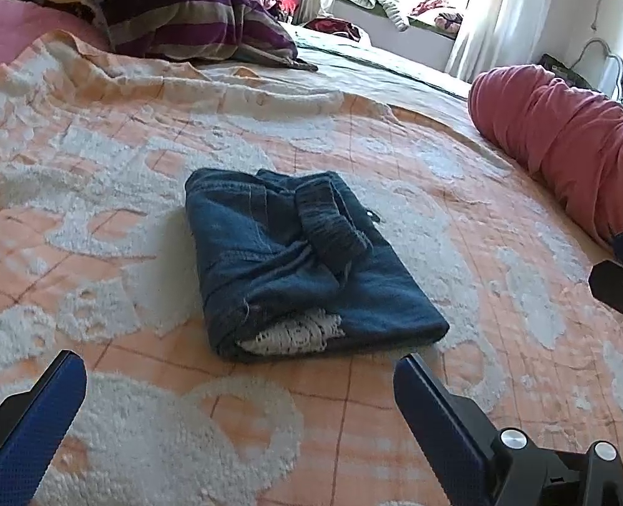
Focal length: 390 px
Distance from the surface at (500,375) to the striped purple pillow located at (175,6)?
It's about 77.0 centimetres.
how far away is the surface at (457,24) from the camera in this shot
252.1 centimetres from the camera.
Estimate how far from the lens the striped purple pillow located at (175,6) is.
59.1 centimetres, roughly.
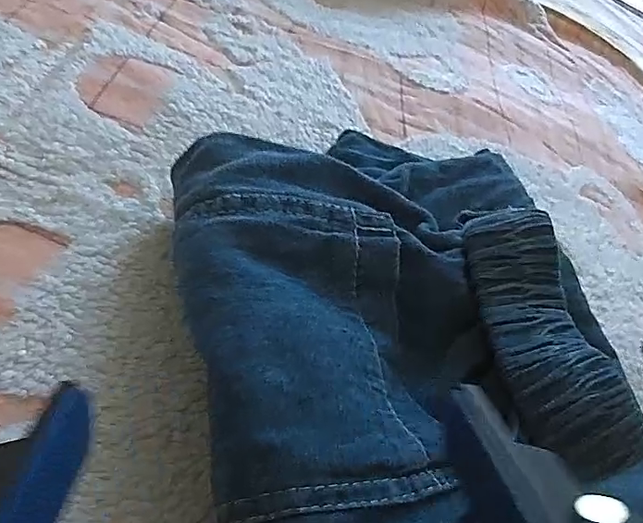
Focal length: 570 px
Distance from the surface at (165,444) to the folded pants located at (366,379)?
It's about 6.3 centimetres.
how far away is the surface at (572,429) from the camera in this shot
14.0 centimetres from the camera.
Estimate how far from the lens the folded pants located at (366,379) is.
14.8 centimetres, roughly.
